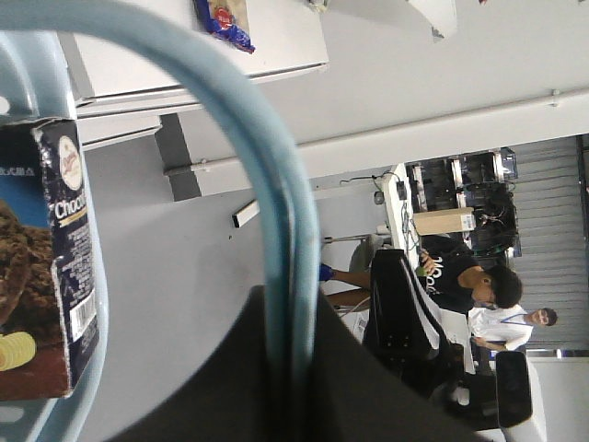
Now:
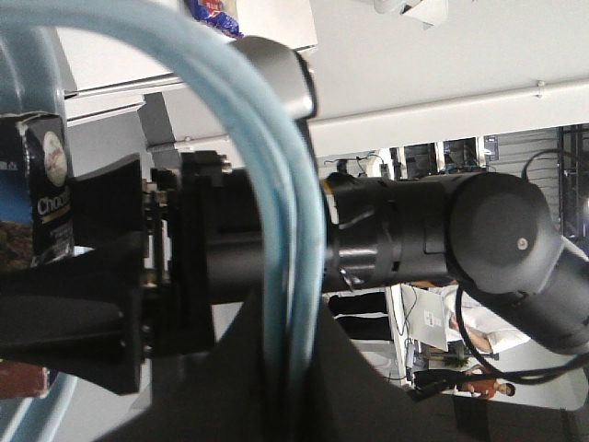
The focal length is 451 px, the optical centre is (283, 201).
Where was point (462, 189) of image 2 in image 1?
moved
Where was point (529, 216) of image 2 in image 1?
moved
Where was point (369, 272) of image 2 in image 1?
moved
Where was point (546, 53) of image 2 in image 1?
[559, 62]
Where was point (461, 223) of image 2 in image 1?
moved
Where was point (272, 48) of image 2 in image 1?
moved
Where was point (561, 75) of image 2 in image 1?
[576, 83]
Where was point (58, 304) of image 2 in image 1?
moved
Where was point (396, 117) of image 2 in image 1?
[409, 131]
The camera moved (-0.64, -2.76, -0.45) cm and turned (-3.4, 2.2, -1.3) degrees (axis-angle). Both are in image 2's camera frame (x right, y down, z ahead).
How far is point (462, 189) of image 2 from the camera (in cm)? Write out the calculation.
Match in image 1: it moved, so can't triangulate
Depth by eye ≈ 24.3 cm
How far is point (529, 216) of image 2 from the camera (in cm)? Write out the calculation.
Match in image 1: it moved, so can't triangulate
Depth by eye ≈ 24.6 cm
